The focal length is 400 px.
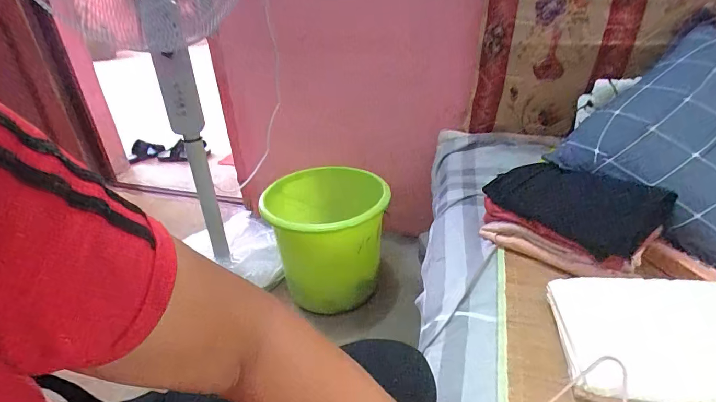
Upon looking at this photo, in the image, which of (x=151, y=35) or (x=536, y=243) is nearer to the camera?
(x=536, y=243)

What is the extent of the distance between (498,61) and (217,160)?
1408 millimetres

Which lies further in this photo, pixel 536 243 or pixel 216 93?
pixel 216 93

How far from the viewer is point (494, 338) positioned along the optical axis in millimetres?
578

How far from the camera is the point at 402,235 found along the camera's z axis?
1342mm

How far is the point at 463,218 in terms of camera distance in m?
0.842

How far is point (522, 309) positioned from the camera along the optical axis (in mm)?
629

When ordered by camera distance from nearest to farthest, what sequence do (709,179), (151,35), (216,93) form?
1. (709,179)
2. (151,35)
3. (216,93)

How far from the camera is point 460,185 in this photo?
95.2cm

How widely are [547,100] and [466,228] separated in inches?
19.56

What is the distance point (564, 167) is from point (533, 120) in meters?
0.383

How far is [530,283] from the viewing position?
26.29 inches

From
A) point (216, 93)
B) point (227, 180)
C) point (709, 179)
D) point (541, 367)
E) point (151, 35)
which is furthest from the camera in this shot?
point (227, 180)

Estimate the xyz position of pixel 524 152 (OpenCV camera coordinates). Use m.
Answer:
(0.434, -0.126, 1.032)

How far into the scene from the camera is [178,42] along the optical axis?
2.785ft

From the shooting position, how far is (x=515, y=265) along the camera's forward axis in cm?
71.1

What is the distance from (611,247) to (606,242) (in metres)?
0.010

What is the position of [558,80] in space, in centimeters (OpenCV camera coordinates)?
(51.3, -30.9, 101.2)

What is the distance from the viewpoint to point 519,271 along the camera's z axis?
27.44 inches

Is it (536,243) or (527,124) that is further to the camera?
(527,124)

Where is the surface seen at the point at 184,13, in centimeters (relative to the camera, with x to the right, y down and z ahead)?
(-49.7, -54.0, 113.9)

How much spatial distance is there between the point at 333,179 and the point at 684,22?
35.53 inches

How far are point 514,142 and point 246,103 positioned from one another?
2.597ft
